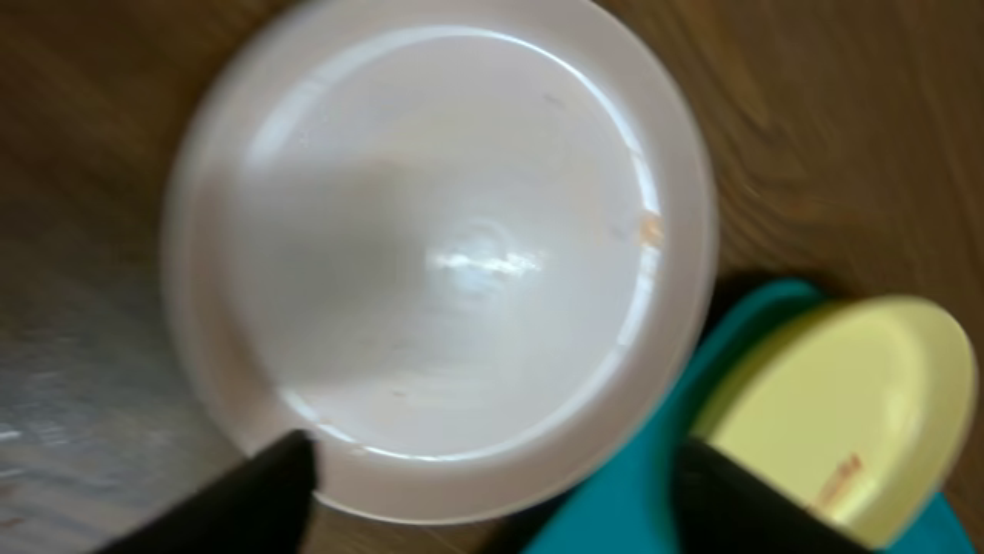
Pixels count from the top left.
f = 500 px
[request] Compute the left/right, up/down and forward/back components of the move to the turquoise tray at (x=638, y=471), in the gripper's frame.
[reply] 7.3 cm right, 12.4 cm down, 11.1 cm forward.
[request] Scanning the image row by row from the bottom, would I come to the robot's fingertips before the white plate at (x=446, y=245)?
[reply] Yep.
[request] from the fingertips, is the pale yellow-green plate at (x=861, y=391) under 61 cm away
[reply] Yep.
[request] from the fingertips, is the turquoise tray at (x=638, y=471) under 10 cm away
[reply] Nope.
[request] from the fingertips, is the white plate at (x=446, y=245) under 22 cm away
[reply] Yep.
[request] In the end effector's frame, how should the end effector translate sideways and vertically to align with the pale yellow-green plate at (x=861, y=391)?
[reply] 21.2 cm right, 11.2 cm down.
